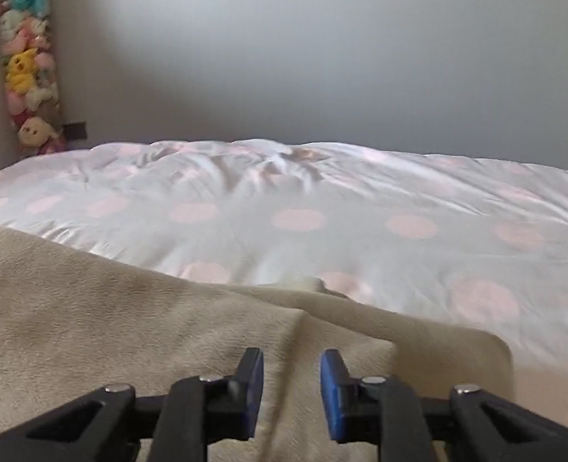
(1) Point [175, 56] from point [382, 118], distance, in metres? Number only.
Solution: 0.88
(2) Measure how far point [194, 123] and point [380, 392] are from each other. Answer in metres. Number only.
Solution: 1.78
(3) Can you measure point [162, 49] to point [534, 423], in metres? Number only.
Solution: 1.86
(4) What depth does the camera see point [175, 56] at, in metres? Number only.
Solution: 1.65
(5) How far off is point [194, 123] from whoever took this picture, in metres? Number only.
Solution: 1.75
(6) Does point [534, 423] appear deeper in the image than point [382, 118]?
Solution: no
